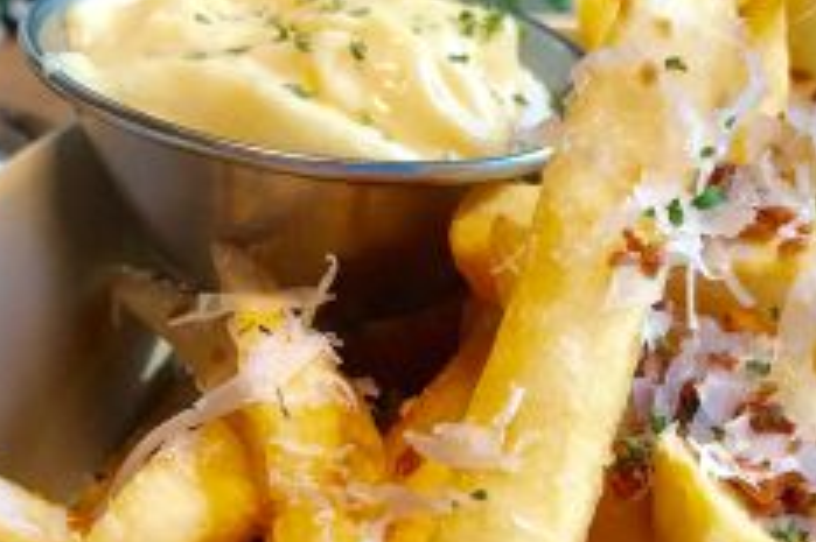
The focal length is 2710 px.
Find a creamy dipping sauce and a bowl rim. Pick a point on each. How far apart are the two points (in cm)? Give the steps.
Creamy dipping sauce: pixel (313, 64), depth ≈ 35.2 cm
Bowl rim: pixel (250, 152), depth ≈ 34.3 cm
Difference in the image plane ≈ 1.4 cm
Depth difference = 35.2 - 34.3 = 0.9 cm
Distance = √(difference in the image plane² + depth difference²) = √(1.4² + 0.9²) = 1.7 cm
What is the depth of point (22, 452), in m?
0.365
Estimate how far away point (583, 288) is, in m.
0.289
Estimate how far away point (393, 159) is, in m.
0.344
